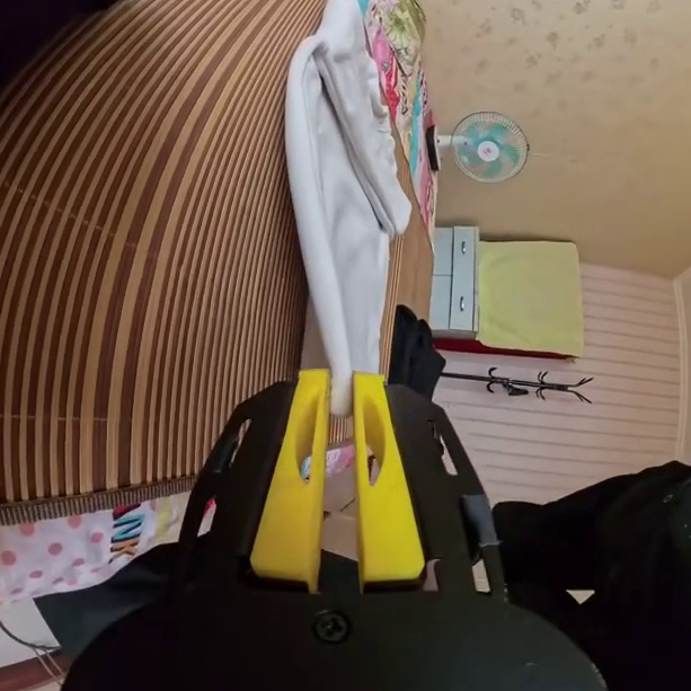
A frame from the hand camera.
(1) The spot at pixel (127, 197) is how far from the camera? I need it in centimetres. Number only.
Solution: 16.6
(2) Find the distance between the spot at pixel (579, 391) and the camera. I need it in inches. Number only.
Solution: 94.4
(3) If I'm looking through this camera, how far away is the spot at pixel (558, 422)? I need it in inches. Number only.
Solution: 95.8
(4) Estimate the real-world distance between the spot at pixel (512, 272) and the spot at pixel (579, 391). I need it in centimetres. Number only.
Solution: 123.7
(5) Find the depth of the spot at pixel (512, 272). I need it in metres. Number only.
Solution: 2.450
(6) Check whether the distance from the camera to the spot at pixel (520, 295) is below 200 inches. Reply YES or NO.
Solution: YES
